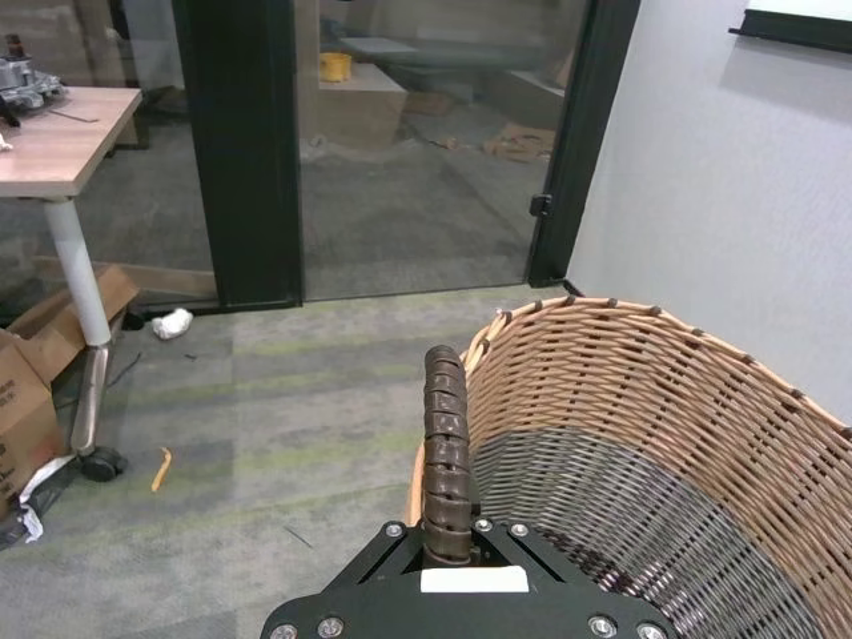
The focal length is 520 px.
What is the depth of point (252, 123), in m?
1.49
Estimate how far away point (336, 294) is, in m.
1.93
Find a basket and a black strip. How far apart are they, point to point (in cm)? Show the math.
Basket: pixel (687, 478), depth ≈ 40.8 cm
Black strip: pixel (593, 59), depth ≈ 164.6 cm
Offset in the image plane ≈ 102.2 cm
Depth offset = 164.6 - 40.8 = 123.8 cm
Distance = sqrt(offset in the image plane^2 + depth offset^2) = sqrt(102.2^2 + 123.8^2) = 160.5 cm
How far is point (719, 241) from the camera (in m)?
1.41
